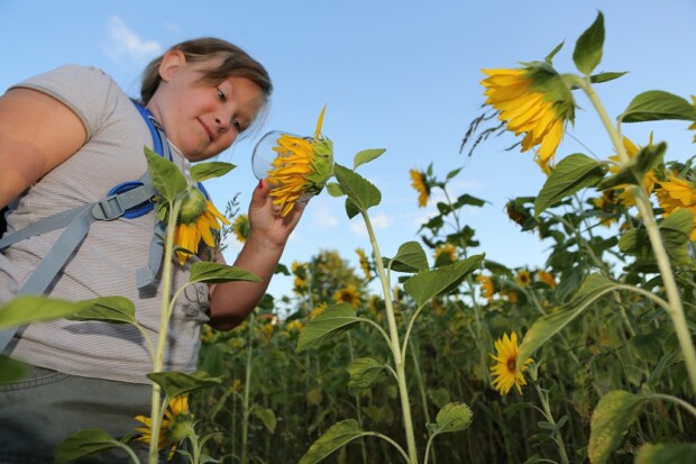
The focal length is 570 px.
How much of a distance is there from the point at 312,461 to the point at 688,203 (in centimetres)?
75

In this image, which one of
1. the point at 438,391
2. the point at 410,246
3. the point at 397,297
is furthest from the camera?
the point at 397,297

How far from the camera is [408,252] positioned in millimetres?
1019

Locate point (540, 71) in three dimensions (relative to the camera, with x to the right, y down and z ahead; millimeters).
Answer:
(235, -196, 690)

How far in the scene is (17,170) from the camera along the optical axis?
1.16 m

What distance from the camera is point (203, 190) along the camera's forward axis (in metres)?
1.70

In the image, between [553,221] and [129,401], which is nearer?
[129,401]

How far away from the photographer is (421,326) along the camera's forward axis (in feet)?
10.5

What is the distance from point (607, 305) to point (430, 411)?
90 cm

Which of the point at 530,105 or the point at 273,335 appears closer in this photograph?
the point at 530,105

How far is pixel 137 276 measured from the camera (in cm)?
116

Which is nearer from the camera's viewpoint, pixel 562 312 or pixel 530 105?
pixel 562 312

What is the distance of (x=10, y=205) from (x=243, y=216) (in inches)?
54.1

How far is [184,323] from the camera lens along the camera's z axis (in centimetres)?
150

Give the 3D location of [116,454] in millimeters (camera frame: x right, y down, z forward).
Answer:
(-528, 506, 1286)

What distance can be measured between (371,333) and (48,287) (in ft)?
7.44

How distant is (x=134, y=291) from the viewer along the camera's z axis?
133 centimetres

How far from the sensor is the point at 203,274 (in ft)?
2.91

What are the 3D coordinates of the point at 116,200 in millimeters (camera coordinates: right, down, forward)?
(-526, -71, 1282)

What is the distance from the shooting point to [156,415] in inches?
33.9

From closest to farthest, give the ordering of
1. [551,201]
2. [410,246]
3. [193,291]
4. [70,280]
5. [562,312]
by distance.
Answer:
[562,312]
[551,201]
[410,246]
[70,280]
[193,291]

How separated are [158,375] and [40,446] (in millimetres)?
631

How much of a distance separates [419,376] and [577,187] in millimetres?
1512
